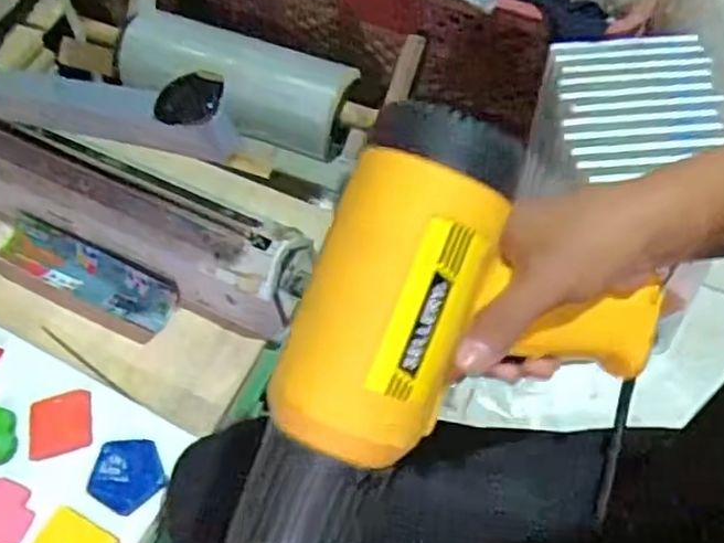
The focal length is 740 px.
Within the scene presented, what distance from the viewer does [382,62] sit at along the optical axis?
3.366 ft

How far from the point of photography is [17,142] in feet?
2.038

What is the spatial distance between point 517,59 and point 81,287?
1.825 ft

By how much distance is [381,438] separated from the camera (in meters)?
0.301

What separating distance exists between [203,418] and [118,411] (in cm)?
6.7

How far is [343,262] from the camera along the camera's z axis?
30.4 cm

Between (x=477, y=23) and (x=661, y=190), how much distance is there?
57.2cm

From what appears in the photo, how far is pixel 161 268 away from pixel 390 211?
1.198 ft

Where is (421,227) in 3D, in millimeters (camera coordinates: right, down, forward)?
(23, -17, 296)

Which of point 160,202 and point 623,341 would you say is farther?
point 160,202

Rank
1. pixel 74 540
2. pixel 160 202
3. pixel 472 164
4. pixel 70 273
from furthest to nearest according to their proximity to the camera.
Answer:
pixel 472 164
pixel 70 273
pixel 160 202
pixel 74 540

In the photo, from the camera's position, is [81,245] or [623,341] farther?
[81,245]

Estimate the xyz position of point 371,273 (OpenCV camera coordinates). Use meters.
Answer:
(0.004, 0.001, 0.299)

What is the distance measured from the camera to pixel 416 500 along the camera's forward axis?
454mm

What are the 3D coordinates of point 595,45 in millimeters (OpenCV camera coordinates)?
(248, -240, 806)

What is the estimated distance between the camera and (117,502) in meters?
0.539

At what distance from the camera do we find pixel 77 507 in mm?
538

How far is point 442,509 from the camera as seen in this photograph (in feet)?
1.476

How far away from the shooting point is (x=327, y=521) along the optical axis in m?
0.303

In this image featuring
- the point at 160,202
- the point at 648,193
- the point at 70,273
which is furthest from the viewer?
the point at 70,273

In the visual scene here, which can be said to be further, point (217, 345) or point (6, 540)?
point (217, 345)

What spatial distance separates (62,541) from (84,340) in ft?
0.550

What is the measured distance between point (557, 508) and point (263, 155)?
76.6 cm
